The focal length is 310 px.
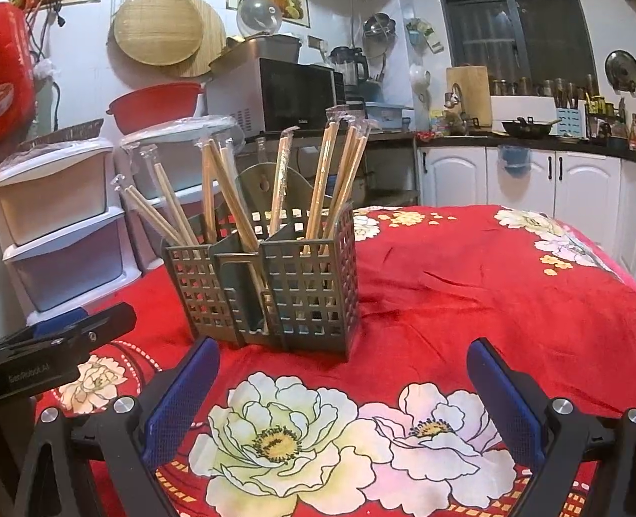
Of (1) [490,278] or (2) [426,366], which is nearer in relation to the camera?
(2) [426,366]

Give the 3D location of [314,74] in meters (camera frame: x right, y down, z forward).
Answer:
(-0.023, -0.685, 1.004)

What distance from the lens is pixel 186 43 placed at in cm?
87.3

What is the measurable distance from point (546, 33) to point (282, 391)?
260.7cm

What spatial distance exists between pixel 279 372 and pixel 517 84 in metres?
2.37

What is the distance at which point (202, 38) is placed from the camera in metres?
0.93

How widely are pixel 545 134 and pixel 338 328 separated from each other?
176.2cm

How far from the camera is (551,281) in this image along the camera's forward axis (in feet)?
0.90

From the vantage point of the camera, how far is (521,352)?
197 millimetres

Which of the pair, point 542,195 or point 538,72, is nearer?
point 542,195

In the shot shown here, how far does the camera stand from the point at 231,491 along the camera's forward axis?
13.7 cm

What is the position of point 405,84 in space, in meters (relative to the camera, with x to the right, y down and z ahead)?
(0.575, -1.191, 1.801)

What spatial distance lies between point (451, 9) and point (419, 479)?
2816mm

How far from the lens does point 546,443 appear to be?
0.164 ft

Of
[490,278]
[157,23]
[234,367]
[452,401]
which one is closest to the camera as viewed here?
[452,401]

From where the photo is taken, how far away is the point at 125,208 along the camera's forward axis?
66.2cm

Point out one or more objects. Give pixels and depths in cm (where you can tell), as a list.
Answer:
- counter (613, 149)
- grey slotted utensil caddy (276, 293): 25.1 cm
- tablecloth (496, 288): 29.0 cm

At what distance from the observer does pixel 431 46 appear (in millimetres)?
1797
